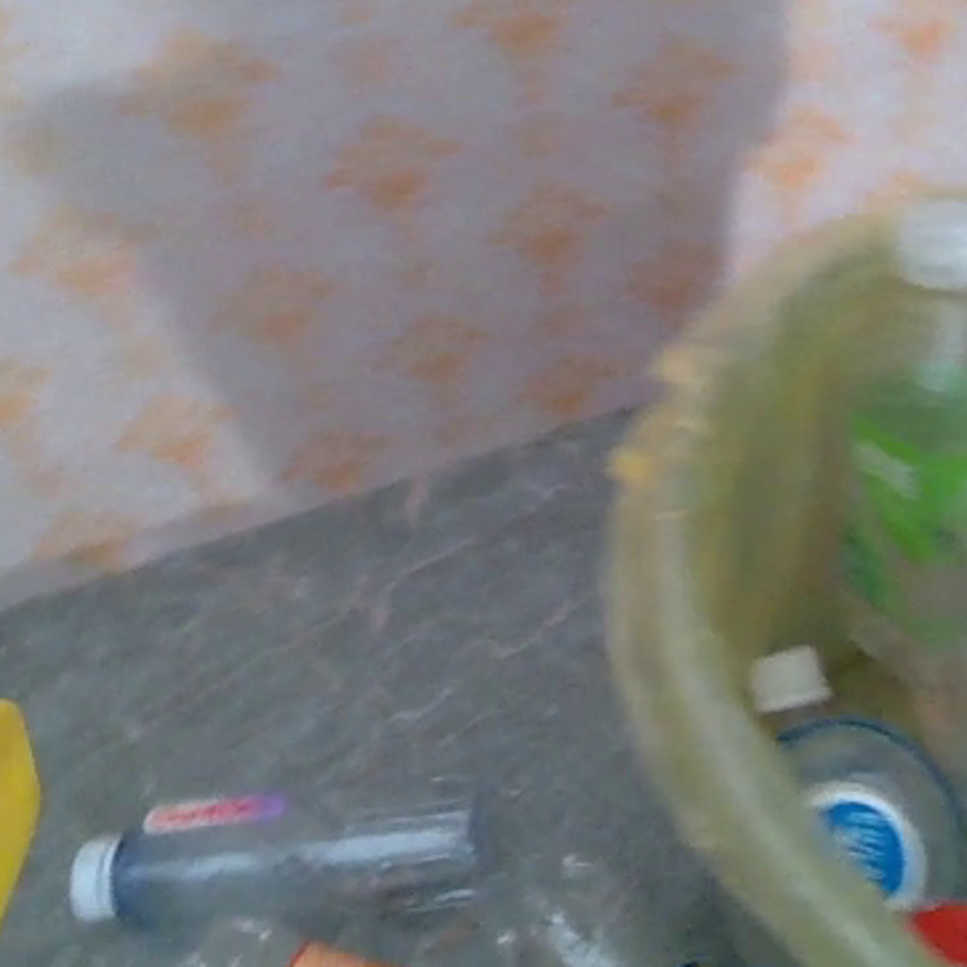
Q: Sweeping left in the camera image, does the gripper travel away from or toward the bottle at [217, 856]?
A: toward
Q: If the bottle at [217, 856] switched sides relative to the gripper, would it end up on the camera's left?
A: no
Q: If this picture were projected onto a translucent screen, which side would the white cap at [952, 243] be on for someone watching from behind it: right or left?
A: left
